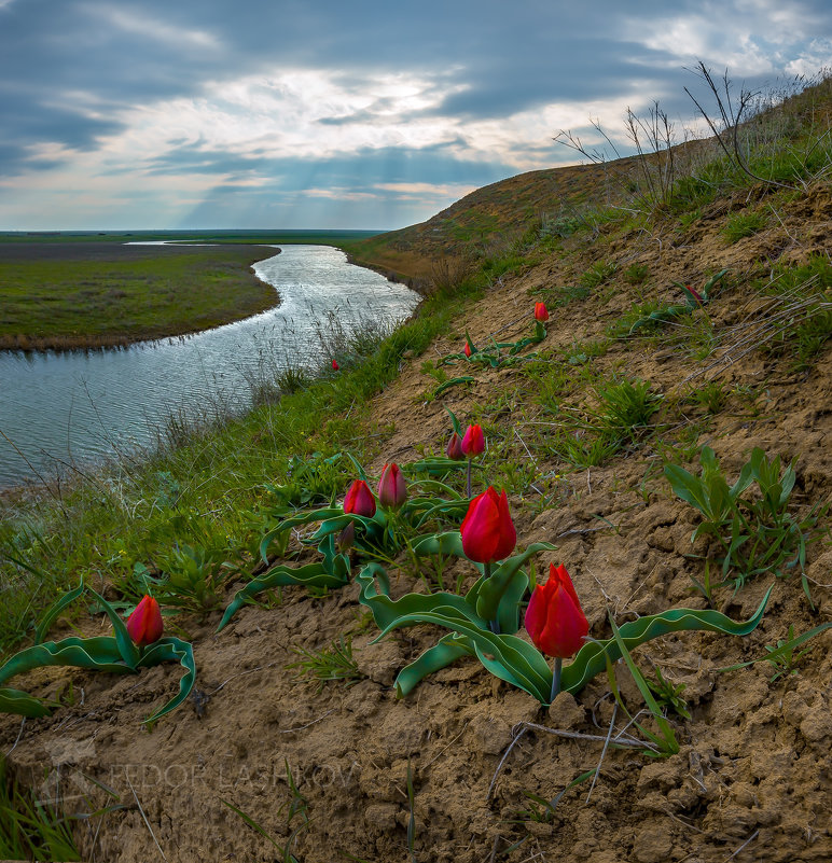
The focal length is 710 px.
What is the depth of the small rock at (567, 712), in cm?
49.4
